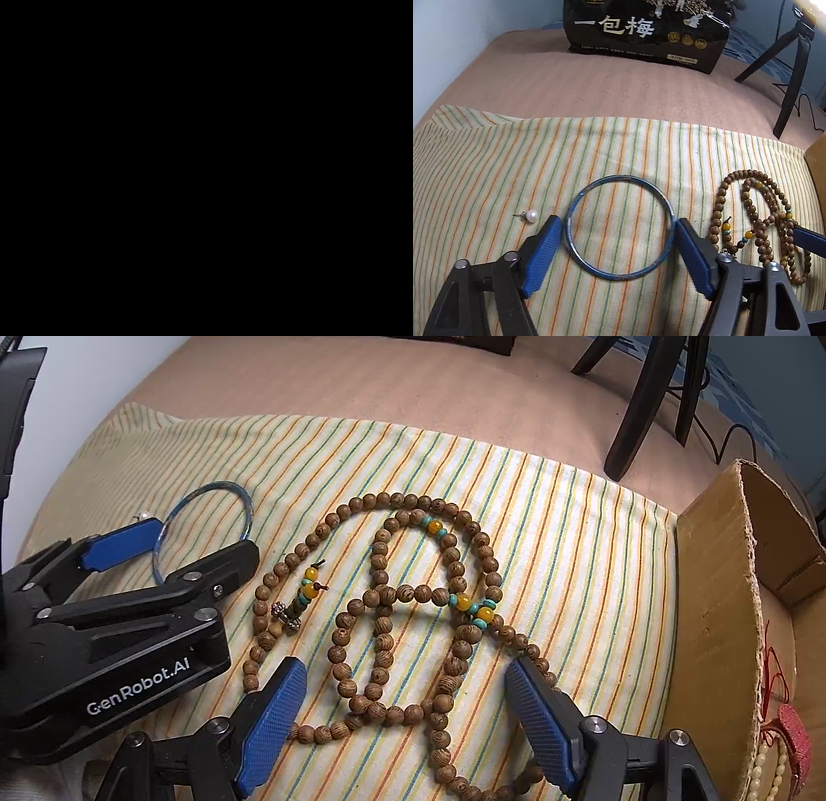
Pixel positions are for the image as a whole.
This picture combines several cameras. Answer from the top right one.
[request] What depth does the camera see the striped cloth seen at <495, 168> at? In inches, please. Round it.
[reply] 5 inches
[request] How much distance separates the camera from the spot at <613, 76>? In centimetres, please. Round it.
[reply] 21 centimetres
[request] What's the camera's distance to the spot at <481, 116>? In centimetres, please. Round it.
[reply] 15 centimetres
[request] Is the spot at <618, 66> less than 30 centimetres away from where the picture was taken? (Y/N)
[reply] Y
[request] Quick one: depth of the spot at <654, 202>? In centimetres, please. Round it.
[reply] 12 centimetres
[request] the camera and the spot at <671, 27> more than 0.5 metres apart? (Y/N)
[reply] N
